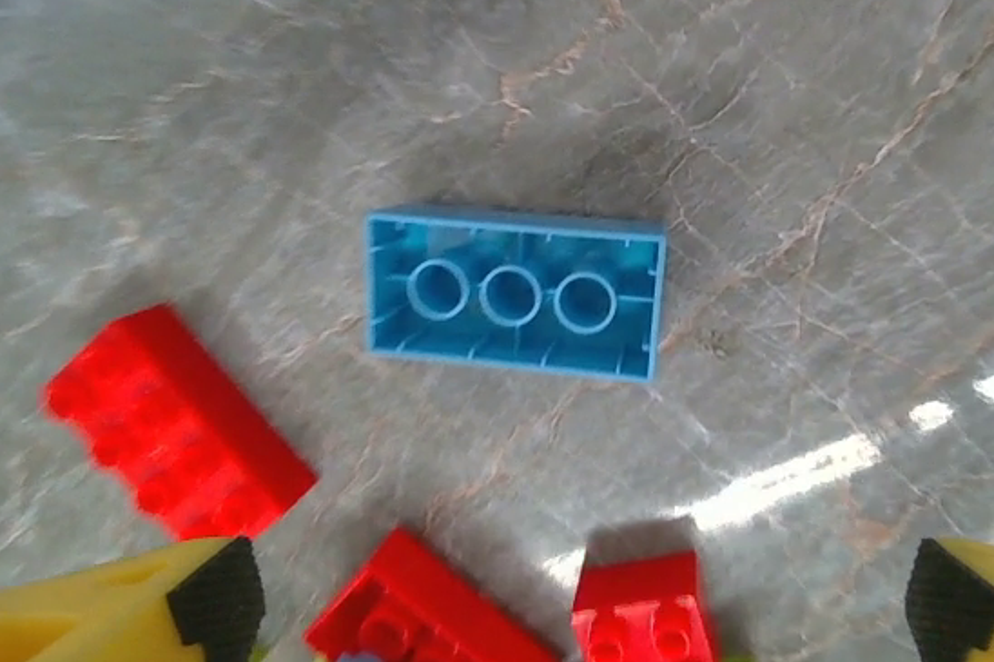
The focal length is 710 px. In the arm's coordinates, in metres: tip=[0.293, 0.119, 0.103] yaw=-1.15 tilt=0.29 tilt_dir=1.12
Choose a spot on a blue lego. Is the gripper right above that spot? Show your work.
Blue lego: pixel (470, 287)
Going straight down, the gripper lands at: (647, 370)
Offset right in the image ≈ -0.036 m
Offset up in the image ≈ 0.024 m
Image right, in the arm's axes = (cos(yaw), sin(yaw)) = (cos(-1.15), sin(-1.15)) = (0.408, -0.913)
Image up, in the arm's axes = (-sin(yaw), cos(yaw)) = (0.913, 0.408)
Move = offset right × image right + offset up × image up = -0.036 × (0.408, -0.913) + 0.024 × (0.913, 0.408) = (0.007, 0.043) m
Goal = tip + move = (0.293, 0.119) + (0.007, 0.043) = (0.300, 0.162) m
Length of the move = √(0.007² + 0.043²) = 0.044 m
Lined up (within 0.02 m)? 0.044 ≥ 0.02, so no
